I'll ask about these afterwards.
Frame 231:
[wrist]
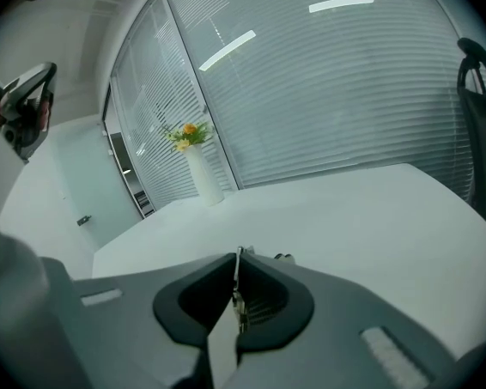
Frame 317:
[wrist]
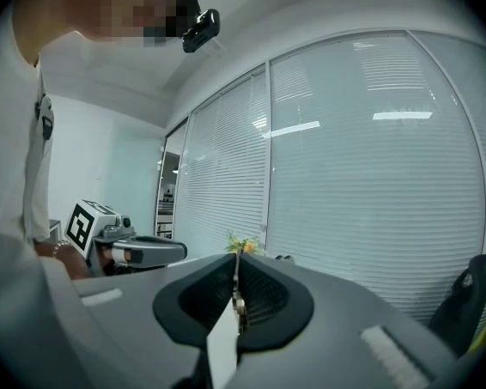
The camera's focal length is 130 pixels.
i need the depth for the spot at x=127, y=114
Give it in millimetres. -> 1512 mm
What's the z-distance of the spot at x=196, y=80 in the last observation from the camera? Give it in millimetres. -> 1562 mm
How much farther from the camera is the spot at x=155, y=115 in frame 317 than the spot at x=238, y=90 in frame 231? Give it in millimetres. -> 1499 mm
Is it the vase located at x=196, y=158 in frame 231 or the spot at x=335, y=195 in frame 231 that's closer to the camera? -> the spot at x=335, y=195 in frame 231
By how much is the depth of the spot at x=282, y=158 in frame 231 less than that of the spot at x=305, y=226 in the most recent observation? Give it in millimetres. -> 94 mm
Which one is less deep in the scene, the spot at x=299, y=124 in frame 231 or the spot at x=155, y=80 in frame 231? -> the spot at x=299, y=124 in frame 231
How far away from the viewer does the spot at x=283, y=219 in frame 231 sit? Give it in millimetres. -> 277 mm
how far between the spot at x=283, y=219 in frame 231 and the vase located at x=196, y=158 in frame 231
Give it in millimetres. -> 372 mm
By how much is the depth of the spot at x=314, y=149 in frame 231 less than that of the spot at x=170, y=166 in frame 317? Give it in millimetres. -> 2155 mm
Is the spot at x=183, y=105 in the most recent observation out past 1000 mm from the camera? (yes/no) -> yes
